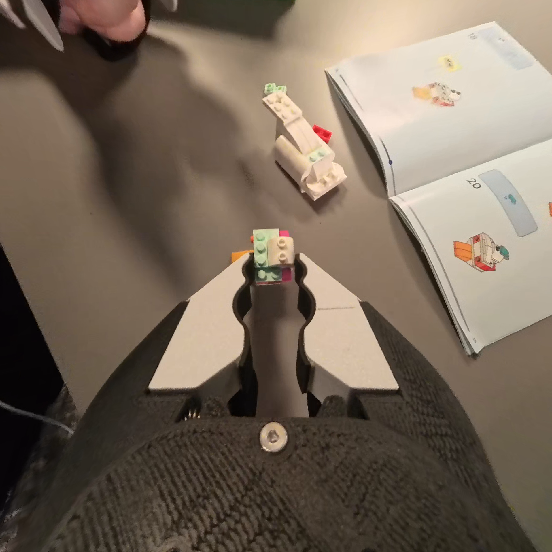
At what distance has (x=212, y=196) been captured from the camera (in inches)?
6.75

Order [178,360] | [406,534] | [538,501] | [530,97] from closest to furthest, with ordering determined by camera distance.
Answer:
[406,534] < [178,360] < [538,501] < [530,97]

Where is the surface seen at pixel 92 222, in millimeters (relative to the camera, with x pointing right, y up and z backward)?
(-128, 37, -163)

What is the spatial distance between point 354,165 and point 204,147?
0.117 metres

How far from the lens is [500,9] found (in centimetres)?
21.9

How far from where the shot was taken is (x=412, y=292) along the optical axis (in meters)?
0.168

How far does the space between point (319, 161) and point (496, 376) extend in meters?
0.192

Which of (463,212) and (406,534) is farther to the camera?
(463,212)

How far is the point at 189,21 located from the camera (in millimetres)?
196

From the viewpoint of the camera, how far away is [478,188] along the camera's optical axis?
17.5cm

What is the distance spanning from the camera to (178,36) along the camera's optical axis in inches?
7.59

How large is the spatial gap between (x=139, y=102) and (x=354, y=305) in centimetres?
21.9

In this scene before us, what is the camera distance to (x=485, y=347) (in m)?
0.163

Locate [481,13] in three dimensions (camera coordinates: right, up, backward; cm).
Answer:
(19.2, 24.5, -21.7)

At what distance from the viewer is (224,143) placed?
17.9cm

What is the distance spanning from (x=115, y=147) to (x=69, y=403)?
0.782 ft

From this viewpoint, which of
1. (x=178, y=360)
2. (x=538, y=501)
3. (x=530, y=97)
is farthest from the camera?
(x=530, y=97)

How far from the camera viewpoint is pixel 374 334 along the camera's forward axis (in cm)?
7.9

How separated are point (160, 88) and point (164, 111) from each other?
0.021 meters

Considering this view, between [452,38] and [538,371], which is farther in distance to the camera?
[452,38]

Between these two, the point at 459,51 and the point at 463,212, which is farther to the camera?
the point at 459,51

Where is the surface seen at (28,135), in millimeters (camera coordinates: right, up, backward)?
(-181, 103, -170)

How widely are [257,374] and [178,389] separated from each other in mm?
96
